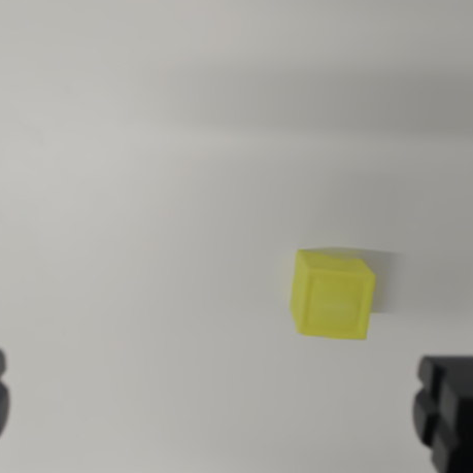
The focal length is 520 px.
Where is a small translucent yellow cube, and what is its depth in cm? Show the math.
Position in the image: (333, 295)
Opposite edges: (326, 337), (337, 254)
Size in pixels = √((337 − 326)² + (337 − 254)²) = 84 px
True size ≈ 7.1 cm
Distance from the camera = focal length × true size ÷ size in pixels = 520 × 7.1 ÷ 84 = 44.0 cm
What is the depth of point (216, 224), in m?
0.45
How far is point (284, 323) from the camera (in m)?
0.47
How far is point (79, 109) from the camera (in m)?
0.43
